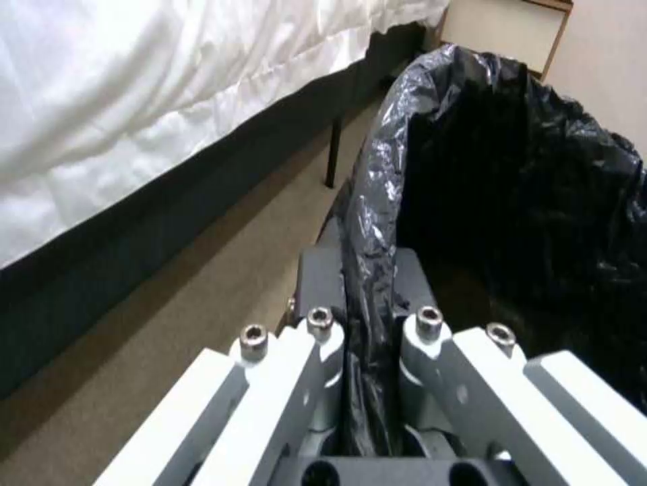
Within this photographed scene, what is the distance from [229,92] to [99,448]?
0.380m

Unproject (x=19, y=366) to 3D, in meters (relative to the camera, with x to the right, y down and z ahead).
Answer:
(-0.238, 0.073, 0.257)

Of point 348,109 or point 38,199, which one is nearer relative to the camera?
point 38,199

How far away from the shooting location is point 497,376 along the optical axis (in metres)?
0.067

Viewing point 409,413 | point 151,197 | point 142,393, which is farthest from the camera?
point 142,393

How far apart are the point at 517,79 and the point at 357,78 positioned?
27.96 inches

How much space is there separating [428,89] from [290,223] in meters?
0.692

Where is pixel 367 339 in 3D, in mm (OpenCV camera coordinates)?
(13, 21, 94)

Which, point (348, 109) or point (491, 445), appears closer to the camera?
point (491, 445)

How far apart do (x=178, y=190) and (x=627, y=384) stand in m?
0.383

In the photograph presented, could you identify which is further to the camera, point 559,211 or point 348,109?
point 348,109

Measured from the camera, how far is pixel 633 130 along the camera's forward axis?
138.6cm

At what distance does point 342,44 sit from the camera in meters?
0.516

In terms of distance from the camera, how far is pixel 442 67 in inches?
5.71

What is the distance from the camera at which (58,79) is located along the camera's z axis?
0.591 feet

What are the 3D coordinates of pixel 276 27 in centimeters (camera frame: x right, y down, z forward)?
(-5.1, -18.4, 37.4)

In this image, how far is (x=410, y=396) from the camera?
0.089 m

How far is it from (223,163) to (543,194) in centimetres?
34.1

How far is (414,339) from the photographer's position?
8.6 cm

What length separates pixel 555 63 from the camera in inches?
56.55

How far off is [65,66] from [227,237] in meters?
0.570

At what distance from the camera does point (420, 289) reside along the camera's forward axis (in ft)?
0.335

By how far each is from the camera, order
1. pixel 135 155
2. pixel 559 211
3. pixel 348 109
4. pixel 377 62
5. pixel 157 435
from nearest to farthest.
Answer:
pixel 157 435, pixel 559 211, pixel 135 155, pixel 348 109, pixel 377 62
